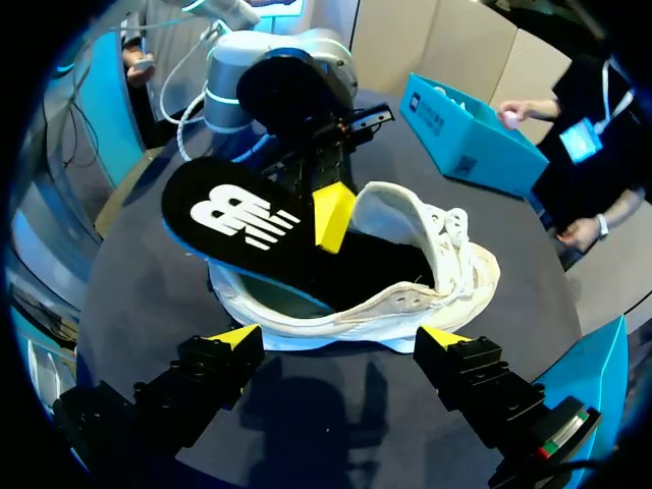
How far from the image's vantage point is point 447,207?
328mm

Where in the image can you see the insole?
(243,219)

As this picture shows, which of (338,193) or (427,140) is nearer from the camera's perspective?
(338,193)

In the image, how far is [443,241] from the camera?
0.535 feet

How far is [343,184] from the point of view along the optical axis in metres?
0.13

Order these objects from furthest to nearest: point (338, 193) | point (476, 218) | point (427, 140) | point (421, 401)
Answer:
point (427, 140)
point (476, 218)
point (421, 401)
point (338, 193)

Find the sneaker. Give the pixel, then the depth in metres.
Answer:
[448, 255], 0.159 metres

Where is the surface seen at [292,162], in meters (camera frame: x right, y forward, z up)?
(-0.039, 0.163, 0.072)

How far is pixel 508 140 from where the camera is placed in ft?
0.92

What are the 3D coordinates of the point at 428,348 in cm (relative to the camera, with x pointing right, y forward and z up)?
(4.2, 8.9, -4.7)

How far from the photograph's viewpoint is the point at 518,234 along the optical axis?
330 mm

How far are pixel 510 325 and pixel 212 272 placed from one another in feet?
1.16

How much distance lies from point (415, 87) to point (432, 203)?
39.6 cm

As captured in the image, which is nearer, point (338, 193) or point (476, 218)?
point (338, 193)

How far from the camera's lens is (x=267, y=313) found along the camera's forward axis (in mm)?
118

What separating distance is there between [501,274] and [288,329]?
322 millimetres

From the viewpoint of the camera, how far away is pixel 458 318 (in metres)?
0.17

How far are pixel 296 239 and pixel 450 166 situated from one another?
385 mm

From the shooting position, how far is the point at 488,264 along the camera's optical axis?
186mm
